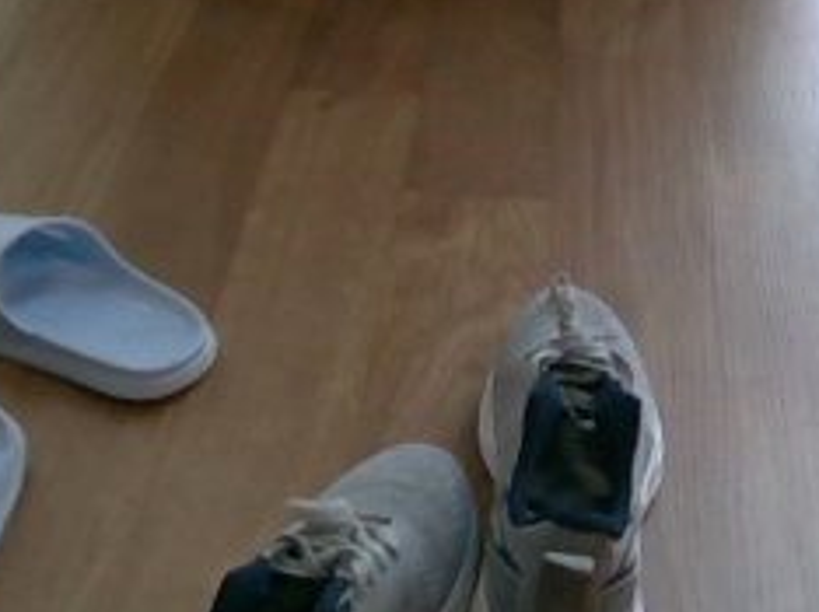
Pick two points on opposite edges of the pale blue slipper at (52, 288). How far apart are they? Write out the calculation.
Physical span ≈ 9.3 cm
Opposite edges: (26, 361), (77, 223)
Apparent span = √((77 - 26)² + (361 - 223)²) = 147 px
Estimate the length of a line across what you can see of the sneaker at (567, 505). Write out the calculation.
Physical span ≈ 6.8 cm
Opposite edges: (496, 501), (646, 510)
Apparent span = √((646 - 496)² + (510 - 501)²) = 150 px
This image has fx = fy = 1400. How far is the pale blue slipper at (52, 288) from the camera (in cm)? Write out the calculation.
Depth = focal length · physical span / apparent span = 1400 · 9.3 / 147 = 88.6 cm
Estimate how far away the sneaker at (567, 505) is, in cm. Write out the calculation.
Depth = focal length · physical span / apparent span = 1400 · 6.8 / 150 = 63.5 cm
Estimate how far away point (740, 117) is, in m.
1.076
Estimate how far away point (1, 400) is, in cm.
81.9
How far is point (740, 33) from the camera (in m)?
1.192
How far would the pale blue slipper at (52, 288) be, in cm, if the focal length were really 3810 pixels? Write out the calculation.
Depth = focal length · physical span / apparent span = 3810 · 9.3 / 147 = 241.0 cm
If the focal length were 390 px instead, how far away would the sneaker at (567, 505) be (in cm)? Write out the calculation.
Depth = focal length · physical span / apparent span = 390 · 6.8 / 150 = 17.7 cm
